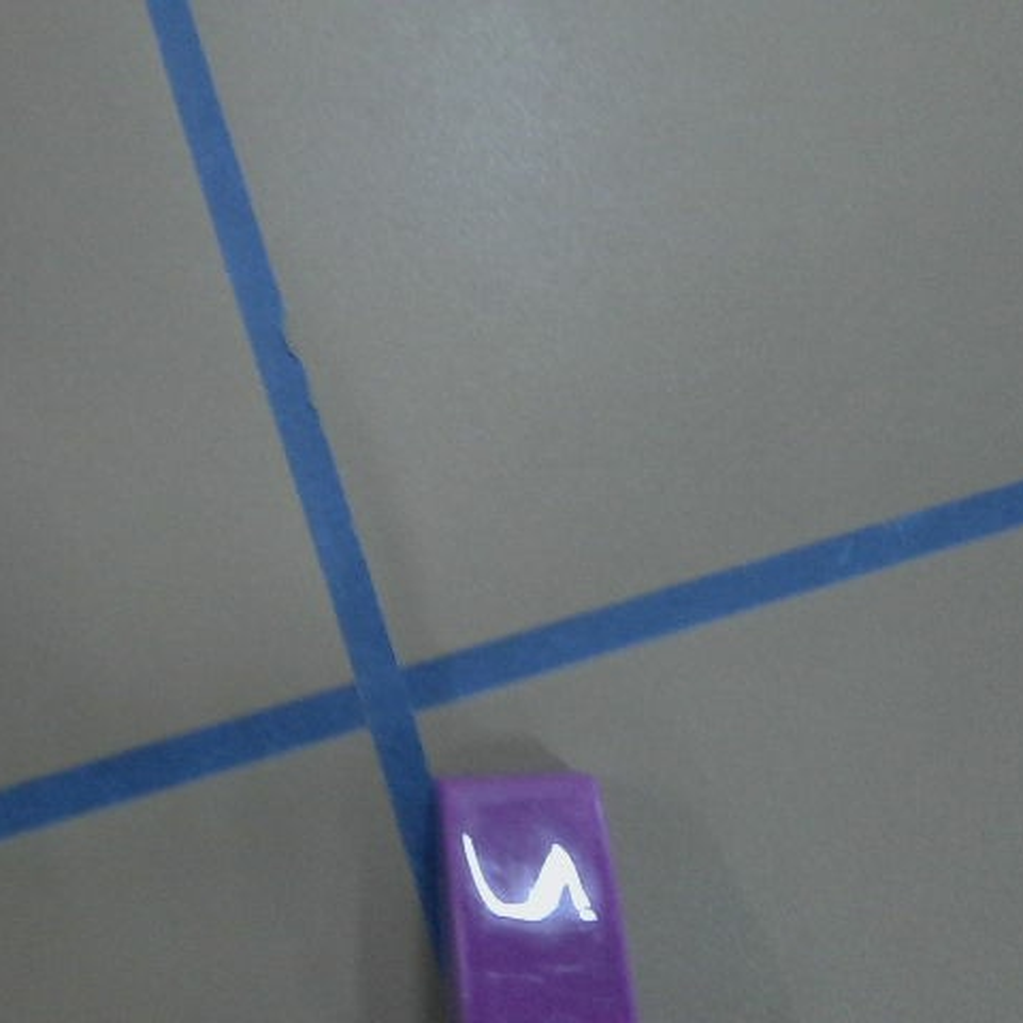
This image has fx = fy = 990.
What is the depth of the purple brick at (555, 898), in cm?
18.1
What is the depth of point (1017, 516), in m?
0.229
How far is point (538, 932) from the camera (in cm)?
17.8
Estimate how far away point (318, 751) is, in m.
0.213
